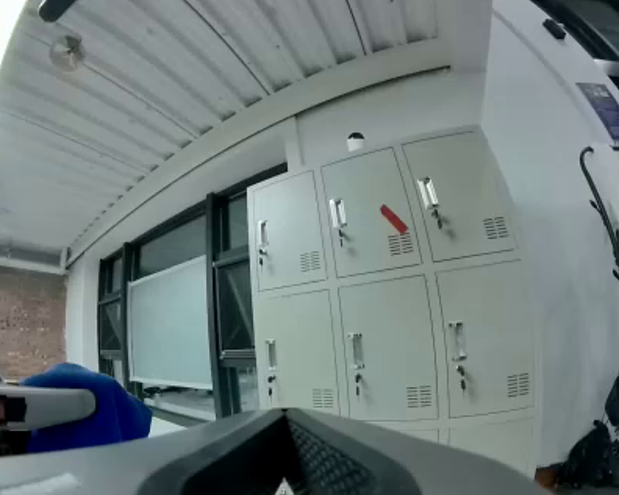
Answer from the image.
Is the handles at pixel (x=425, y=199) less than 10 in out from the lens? No.
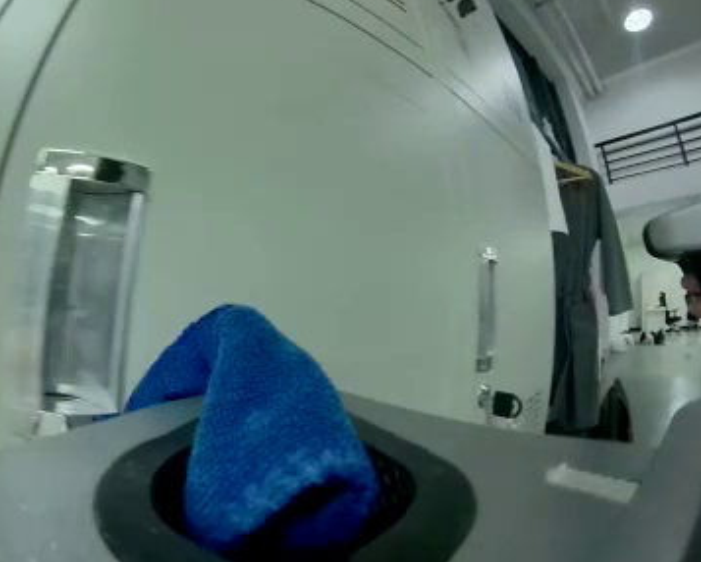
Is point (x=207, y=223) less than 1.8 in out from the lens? No.
